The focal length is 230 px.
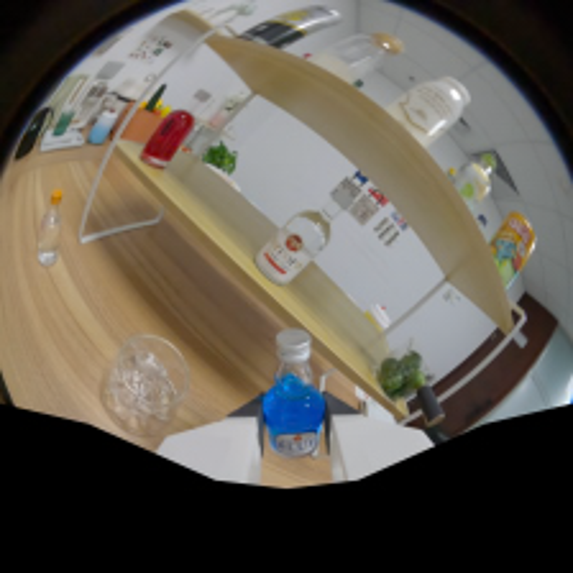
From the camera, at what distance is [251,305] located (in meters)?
0.453

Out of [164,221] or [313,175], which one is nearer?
[164,221]

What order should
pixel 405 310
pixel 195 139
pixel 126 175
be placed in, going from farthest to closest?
pixel 405 310 > pixel 195 139 > pixel 126 175

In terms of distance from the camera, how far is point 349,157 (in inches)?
10.82

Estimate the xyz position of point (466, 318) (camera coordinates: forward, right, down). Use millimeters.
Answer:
(1945, 2098, 354)

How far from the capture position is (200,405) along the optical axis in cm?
22.3

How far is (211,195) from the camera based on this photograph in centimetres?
23.8

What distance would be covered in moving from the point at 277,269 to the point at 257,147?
205.2 cm

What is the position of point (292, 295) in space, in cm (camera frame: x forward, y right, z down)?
(20.8, 0.6, 0.7)

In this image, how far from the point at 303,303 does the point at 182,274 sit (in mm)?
245

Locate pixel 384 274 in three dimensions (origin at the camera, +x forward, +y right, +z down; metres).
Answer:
(1.982, 0.934, -0.125)

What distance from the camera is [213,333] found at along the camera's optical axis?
323 millimetres

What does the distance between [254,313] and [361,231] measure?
1716 mm

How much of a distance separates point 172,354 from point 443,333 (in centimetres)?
272.6

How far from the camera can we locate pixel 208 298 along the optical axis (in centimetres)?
37.0

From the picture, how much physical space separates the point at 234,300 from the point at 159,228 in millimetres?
213

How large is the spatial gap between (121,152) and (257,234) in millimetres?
197

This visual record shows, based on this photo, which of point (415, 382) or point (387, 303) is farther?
point (387, 303)

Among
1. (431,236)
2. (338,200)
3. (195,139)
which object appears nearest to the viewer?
(338,200)

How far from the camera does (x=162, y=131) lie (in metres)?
0.156

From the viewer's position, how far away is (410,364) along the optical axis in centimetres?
19.0

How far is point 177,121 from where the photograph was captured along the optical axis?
0.505 feet
